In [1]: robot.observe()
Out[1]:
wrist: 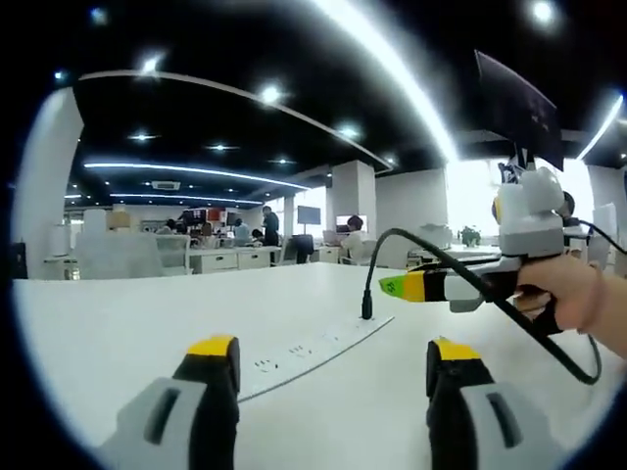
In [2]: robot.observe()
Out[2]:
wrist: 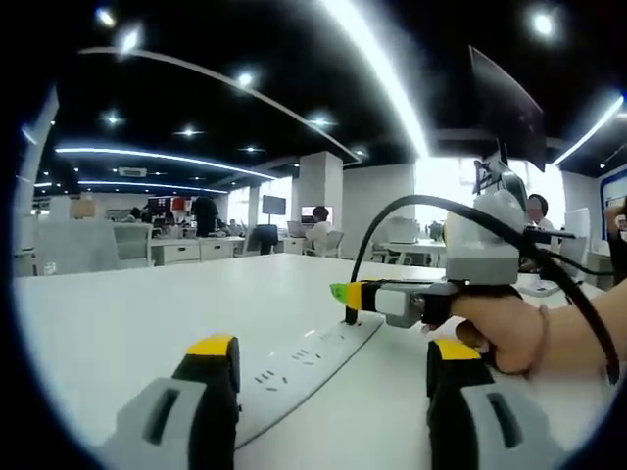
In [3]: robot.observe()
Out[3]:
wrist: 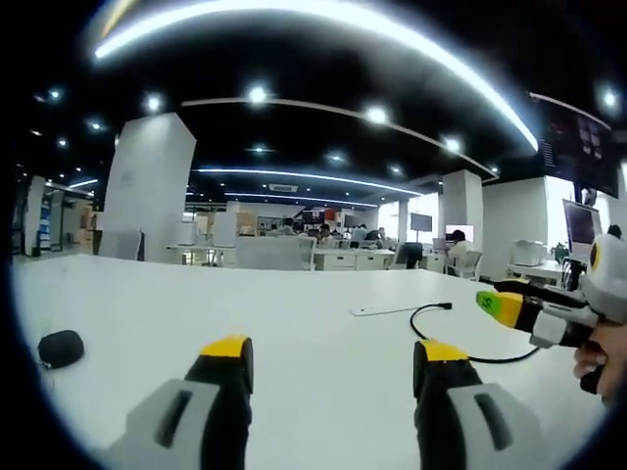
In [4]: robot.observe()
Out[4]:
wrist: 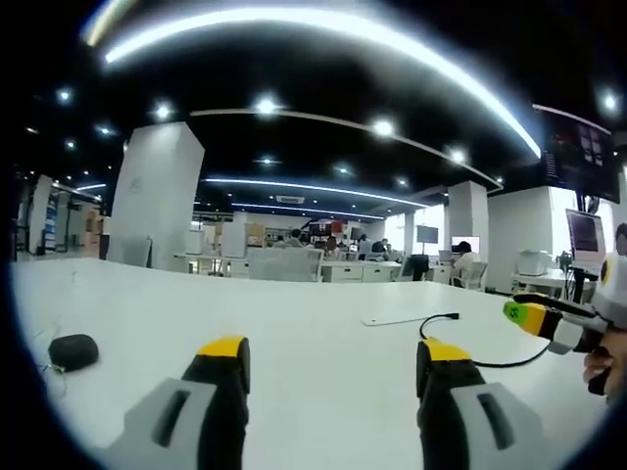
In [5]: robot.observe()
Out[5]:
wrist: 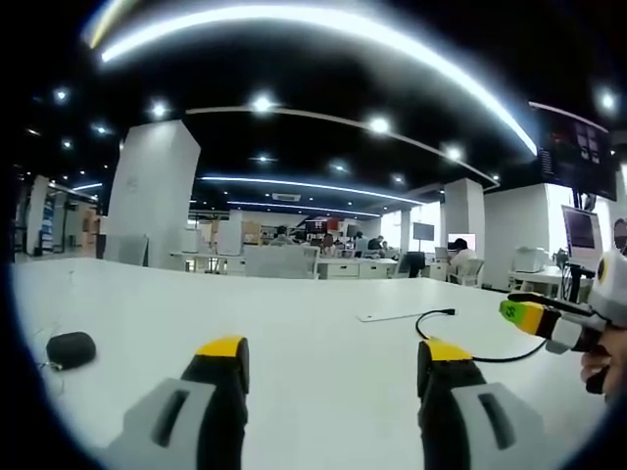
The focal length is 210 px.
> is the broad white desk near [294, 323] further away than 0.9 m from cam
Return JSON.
{"estimate": false}
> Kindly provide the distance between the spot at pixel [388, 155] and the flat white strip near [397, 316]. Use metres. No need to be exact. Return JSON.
{"estimate_m": 4.0}
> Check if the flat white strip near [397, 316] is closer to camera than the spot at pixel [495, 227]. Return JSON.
{"estimate": true}
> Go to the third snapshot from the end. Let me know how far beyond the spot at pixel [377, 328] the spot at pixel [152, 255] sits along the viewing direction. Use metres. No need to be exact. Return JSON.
{"estimate_m": 1.4}
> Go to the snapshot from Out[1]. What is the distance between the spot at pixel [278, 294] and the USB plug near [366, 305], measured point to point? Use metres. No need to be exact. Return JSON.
{"estimate_m": 0.2}
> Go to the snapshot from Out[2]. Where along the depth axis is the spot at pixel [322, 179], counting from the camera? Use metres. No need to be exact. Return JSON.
{"estimate_m": 4.2}
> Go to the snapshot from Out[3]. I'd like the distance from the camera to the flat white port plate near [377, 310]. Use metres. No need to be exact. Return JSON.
{"estimate_m": 0.5}
